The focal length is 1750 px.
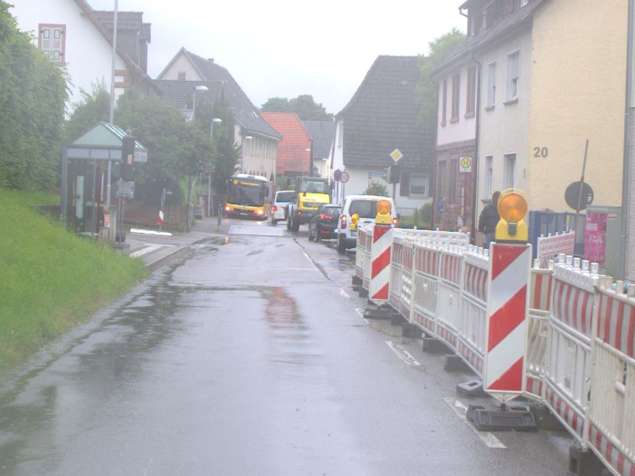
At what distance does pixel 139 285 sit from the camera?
29511mm

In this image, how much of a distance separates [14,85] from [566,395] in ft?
92.0

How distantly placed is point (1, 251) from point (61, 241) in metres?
6.11

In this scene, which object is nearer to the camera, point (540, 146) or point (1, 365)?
point (1, 365)

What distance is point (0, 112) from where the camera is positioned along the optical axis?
38101 mm

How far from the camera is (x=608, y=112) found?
154 feet

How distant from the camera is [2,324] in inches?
658

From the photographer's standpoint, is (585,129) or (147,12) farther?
(147,12)

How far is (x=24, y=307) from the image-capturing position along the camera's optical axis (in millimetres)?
18324

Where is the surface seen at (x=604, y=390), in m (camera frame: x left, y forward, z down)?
(-1.64, 10.05, 0.87)

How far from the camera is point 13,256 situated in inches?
949

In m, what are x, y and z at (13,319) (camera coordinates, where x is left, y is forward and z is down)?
(2.98, 17.13, 0.79)

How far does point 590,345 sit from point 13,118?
3121 centimetres

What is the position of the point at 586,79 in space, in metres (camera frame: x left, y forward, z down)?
(-7.16, 46.83, -4.20)

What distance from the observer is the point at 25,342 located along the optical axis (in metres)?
16.8

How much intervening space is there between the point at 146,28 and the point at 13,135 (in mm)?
31755

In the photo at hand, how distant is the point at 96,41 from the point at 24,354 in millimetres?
56071

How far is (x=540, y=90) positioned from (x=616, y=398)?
128ft

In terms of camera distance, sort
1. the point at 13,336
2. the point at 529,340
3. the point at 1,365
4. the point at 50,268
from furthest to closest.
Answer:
the point at 50,268
the point at 13,336
the point at 1,365
the point at 529,340

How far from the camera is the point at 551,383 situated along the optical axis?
12214mm

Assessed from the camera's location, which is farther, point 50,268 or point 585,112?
point 585,112

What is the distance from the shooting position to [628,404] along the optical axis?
917cm

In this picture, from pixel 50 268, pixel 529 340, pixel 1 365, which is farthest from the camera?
pixel 50 268
